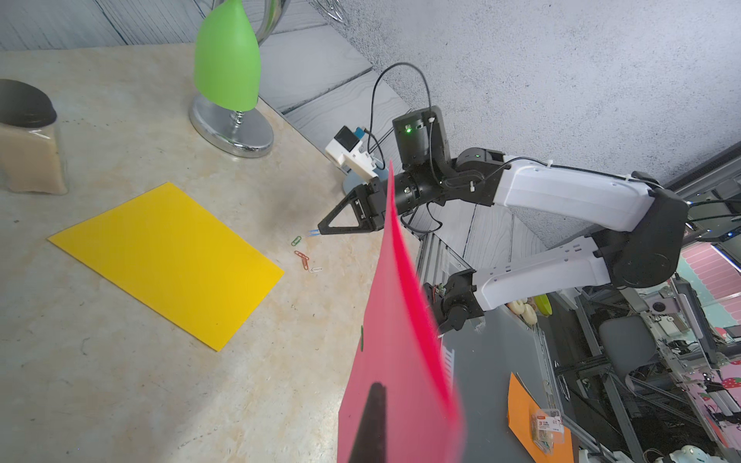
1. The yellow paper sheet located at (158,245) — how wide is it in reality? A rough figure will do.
15 cm.
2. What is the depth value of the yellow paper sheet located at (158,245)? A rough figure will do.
34 cm.
